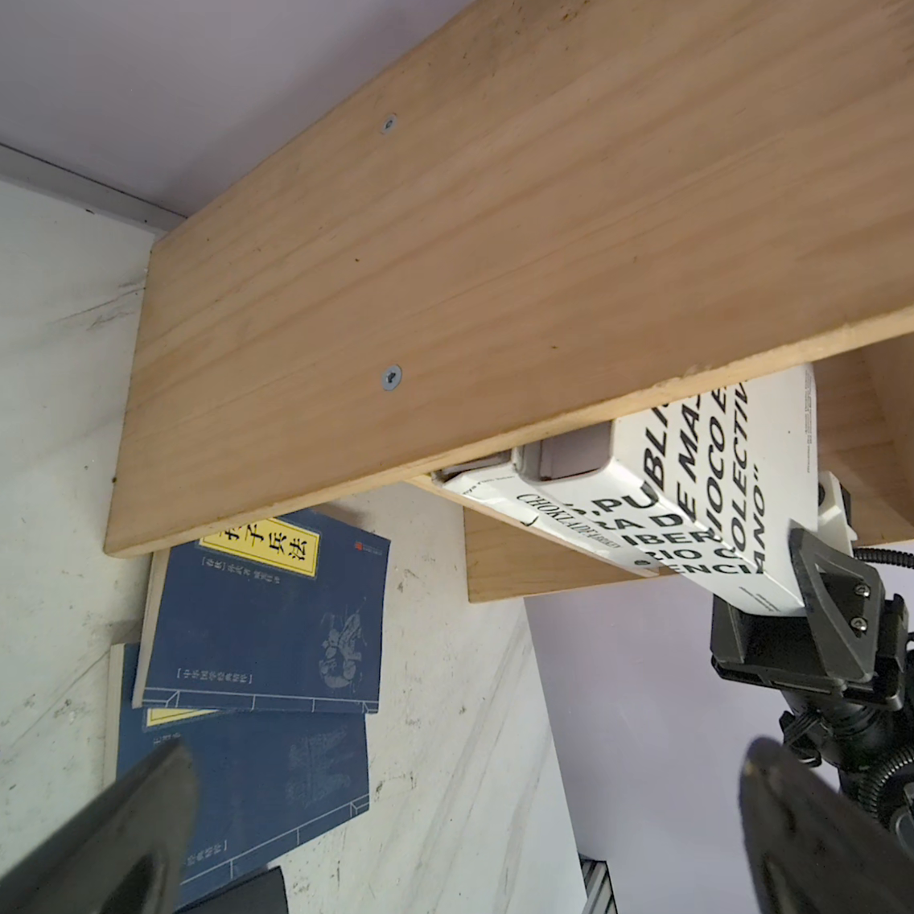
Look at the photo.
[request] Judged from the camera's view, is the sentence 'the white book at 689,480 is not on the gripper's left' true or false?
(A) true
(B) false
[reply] A
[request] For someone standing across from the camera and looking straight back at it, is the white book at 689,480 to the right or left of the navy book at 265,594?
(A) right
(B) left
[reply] B
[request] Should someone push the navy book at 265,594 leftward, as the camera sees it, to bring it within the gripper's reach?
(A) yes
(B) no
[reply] B
